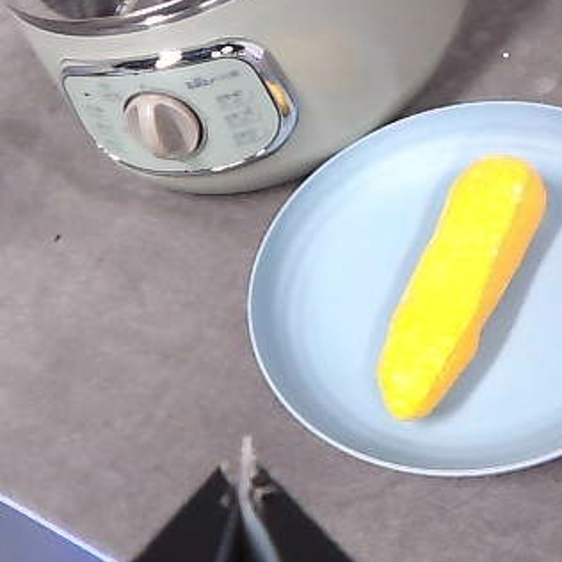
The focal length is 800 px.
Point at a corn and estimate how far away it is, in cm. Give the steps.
Location: (495, 207)
Edges: (391, 413), (519, 158)
Apparent size = sqrt((519 - 391)^2 + (413 - 158)^2) = 285 px
Actual size: about 13.1 cm
Depth = focal length * actual size / apparent size = 800 * 13.1 / 285 = 36.8 cm
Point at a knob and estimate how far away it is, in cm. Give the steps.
Location: (166, 127)
Edges: (134, 97), (193, 151)
Apparent size = sqrt((193 - 134)^2 + (151 - 97)^2) = 80 px
Actual size: about 3.9 cm
Depth = focal length * actual size / apparent size = 800 * 3.9 / 80 = 39.0 cm
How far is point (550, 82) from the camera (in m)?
0.433
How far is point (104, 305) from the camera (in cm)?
46.9
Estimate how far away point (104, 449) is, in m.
0.415
